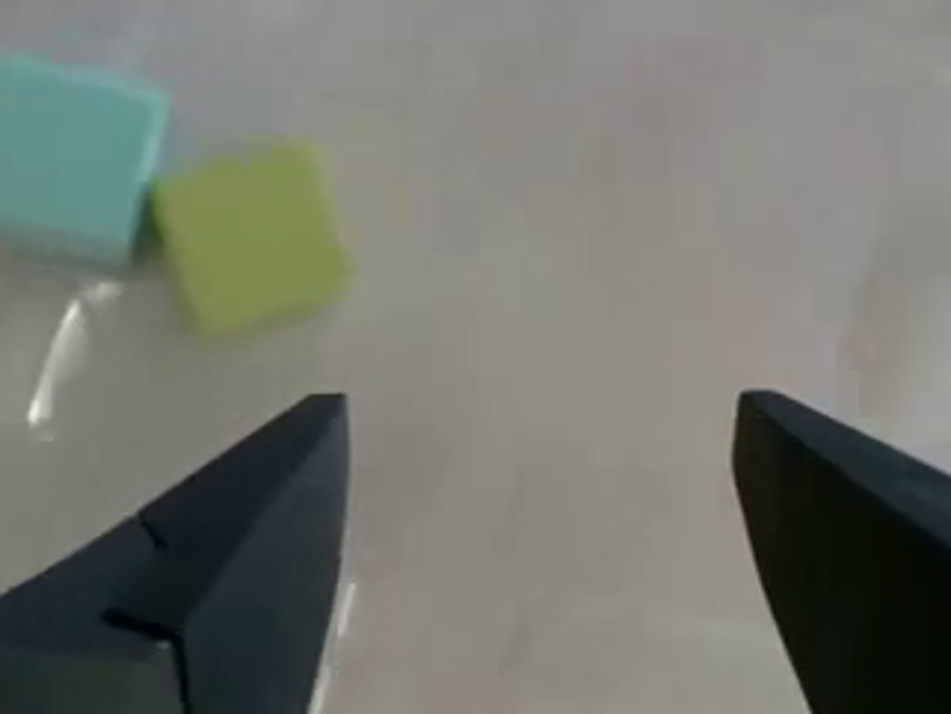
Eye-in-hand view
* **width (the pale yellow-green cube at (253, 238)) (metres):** 0.032
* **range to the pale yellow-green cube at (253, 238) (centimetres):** 18.8
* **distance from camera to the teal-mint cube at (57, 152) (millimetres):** 170
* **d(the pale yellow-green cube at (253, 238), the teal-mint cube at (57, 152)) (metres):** 0.038
